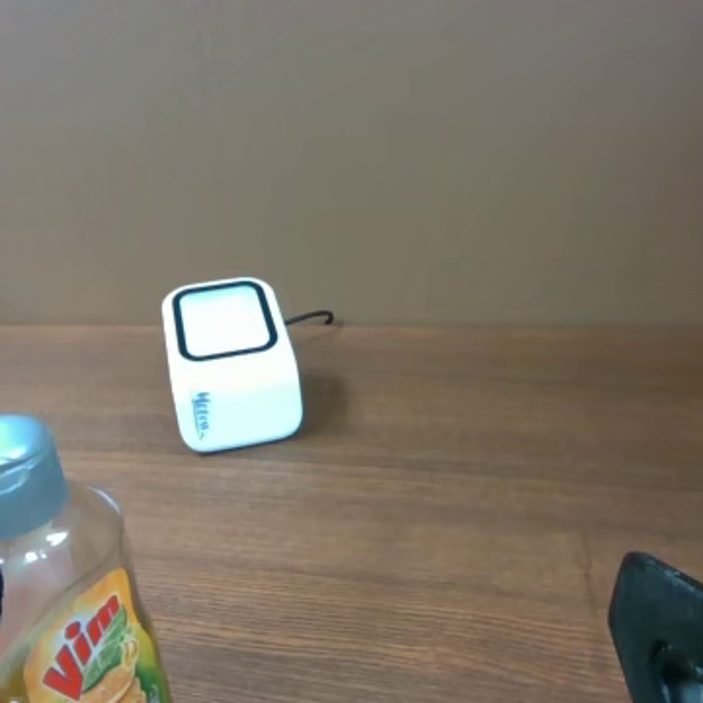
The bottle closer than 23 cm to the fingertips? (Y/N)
Y
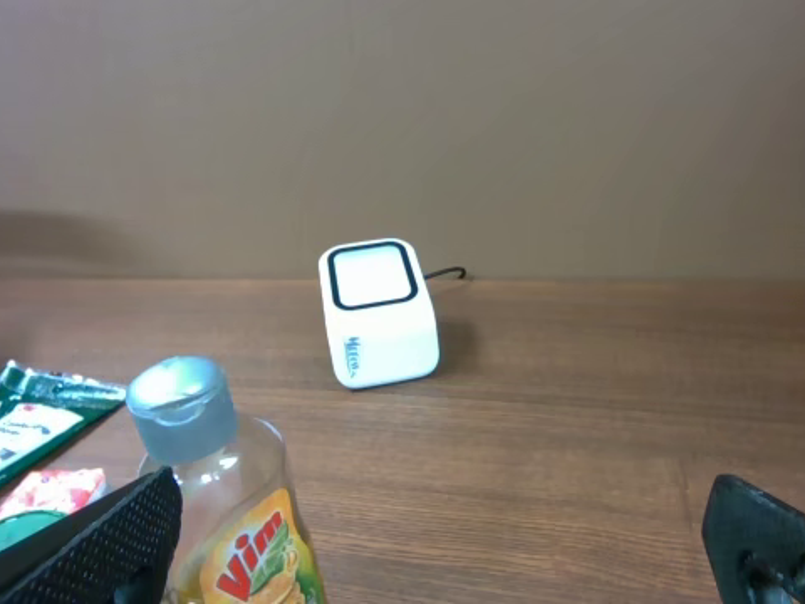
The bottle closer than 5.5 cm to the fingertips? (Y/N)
N
